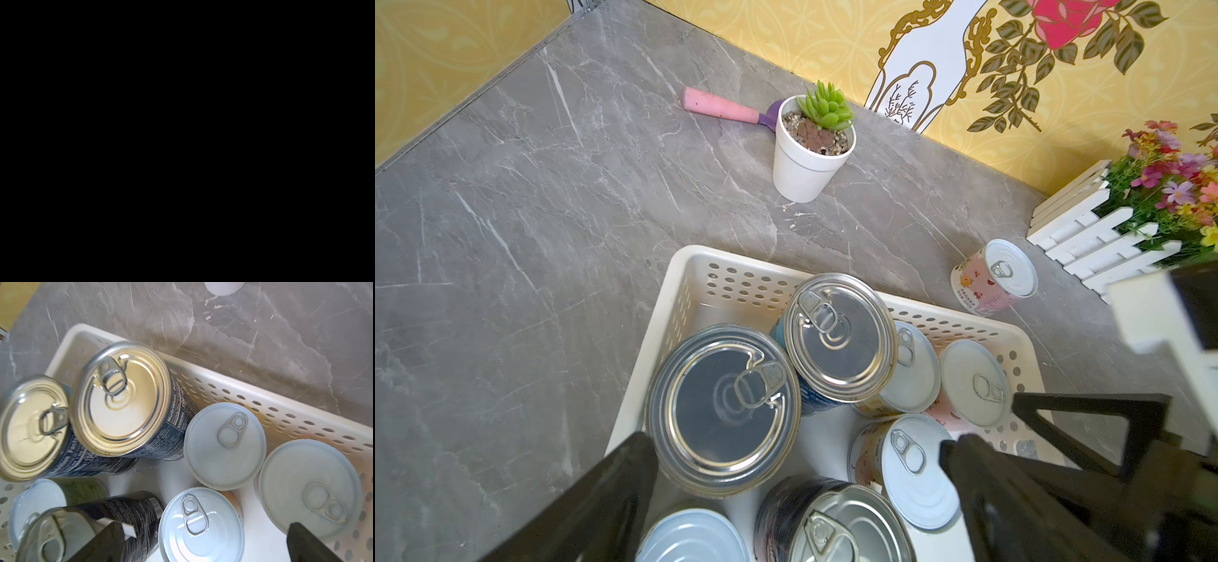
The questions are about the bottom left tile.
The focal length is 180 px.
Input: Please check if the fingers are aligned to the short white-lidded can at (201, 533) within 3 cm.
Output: no
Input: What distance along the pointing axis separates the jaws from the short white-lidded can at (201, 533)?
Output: 3.6 cm ahead.
